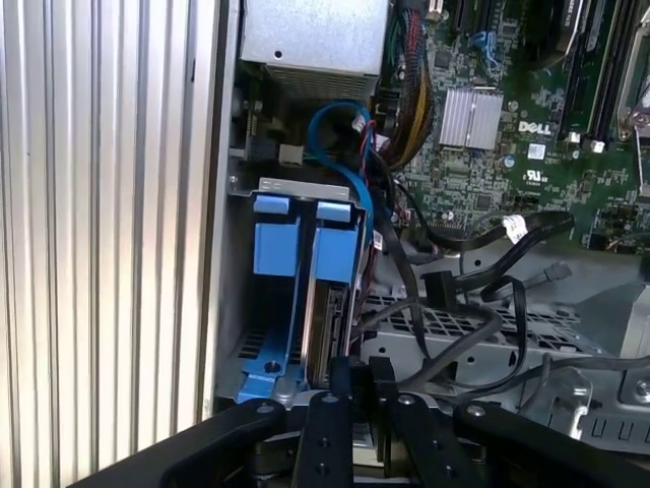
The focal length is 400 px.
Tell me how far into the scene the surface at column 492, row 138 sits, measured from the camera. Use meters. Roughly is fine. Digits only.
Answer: 0.31
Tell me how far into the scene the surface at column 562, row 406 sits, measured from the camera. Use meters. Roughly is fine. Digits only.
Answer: 0.23
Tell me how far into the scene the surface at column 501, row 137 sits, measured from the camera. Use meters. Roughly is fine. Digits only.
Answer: 0.32
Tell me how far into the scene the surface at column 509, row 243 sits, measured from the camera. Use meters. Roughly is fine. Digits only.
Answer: 0.34
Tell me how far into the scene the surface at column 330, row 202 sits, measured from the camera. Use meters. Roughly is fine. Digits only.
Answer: 0.20
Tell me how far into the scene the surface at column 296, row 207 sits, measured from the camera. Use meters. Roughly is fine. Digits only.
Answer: 0.21
